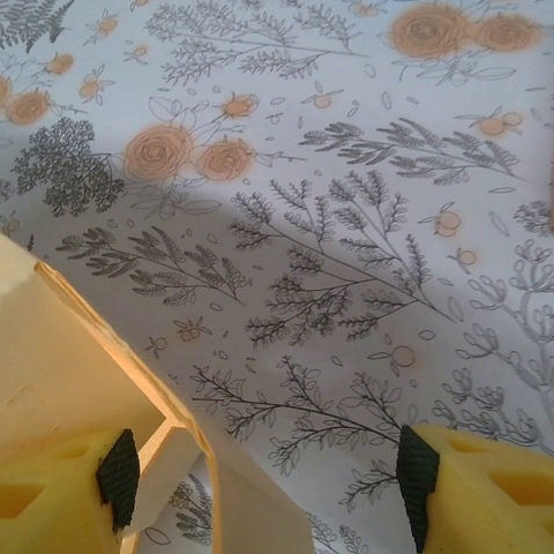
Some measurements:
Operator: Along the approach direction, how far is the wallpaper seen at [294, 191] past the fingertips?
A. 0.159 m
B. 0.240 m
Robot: A
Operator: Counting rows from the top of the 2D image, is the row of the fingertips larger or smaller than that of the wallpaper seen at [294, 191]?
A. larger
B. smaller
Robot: A
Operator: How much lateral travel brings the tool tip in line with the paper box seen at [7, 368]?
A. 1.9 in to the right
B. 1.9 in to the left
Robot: B
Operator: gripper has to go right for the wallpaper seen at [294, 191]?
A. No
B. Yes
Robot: B
